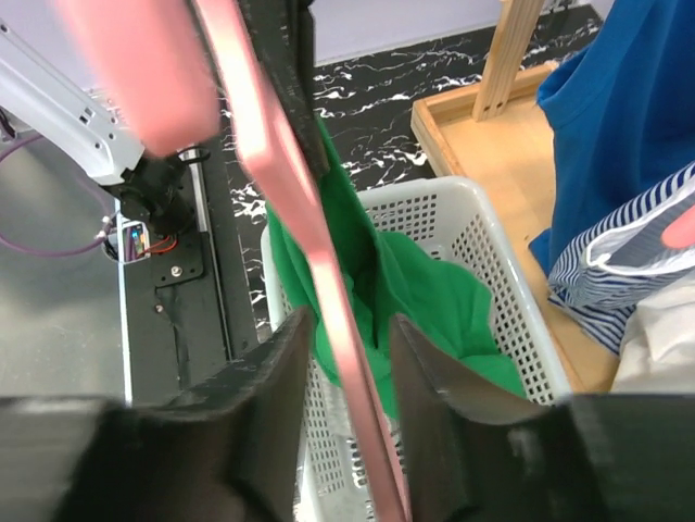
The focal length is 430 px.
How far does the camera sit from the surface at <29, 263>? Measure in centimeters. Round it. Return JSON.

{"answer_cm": 60}

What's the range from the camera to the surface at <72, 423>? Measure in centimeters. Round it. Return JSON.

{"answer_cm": 3}

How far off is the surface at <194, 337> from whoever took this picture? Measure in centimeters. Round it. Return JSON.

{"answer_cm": 54}

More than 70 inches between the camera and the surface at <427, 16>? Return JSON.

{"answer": false}

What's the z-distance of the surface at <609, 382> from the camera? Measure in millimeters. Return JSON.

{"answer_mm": 491}

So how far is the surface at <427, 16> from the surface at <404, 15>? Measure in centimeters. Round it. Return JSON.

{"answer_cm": 4}

